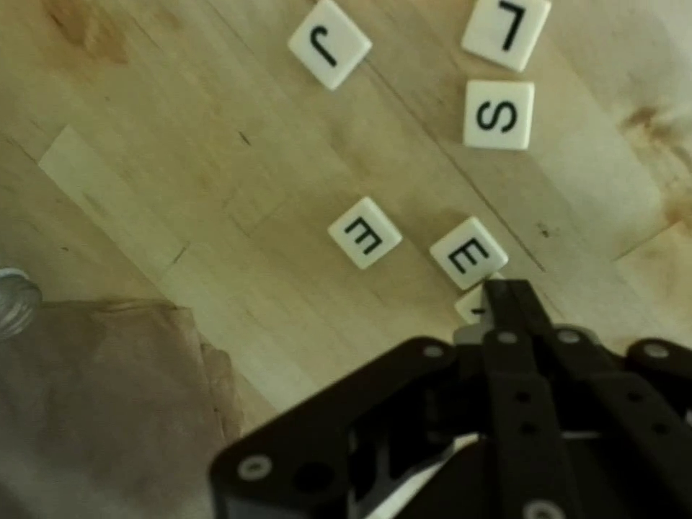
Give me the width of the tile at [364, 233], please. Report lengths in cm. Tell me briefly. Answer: To fit around the tile at [364, 233], the fingers should spread 1.9 centimeters.
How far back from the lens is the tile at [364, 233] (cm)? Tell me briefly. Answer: In this image, the depth of the tile at [364, 233] is roughly 17.3 centimeters.
